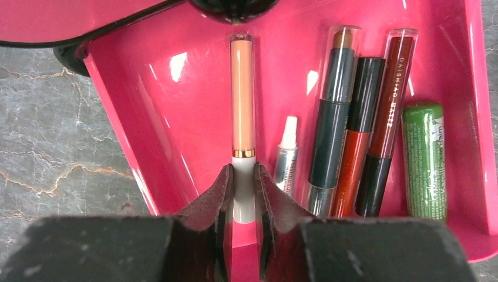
<question>To drag the green tube located at (424, 158) across to the dark red tube located at (390, 100), does it go up or down in the image?
a) down
b) up</question>
<answer>b)</answer>
<question>Image-space vertical direction of the peach tube located at (242, 94) relative to the small silver tube located at (286, 154): up or down?
a) up
b) down</question>
<answer>a)</answer>
<question>Would a person carrying the small silver tube located at (286, 154) over to the dark red tube located at (390, 100) have to move it toward the right or the left side of the photo?
a) left
b) right</question>
<answer>b)</answer>
<question>If the robot picked up the small silver tube located at (286, 154), would it need to carry it left or right to reach the green tube located at (424, 158)?
a) right
b) left</question>
<answer>a)</answer>
<question>From the red-and-black tube located at (358, 117), is the gripper toward the left or right edge of the image?
a) right
b) left</question>
<answer>b)</answer>
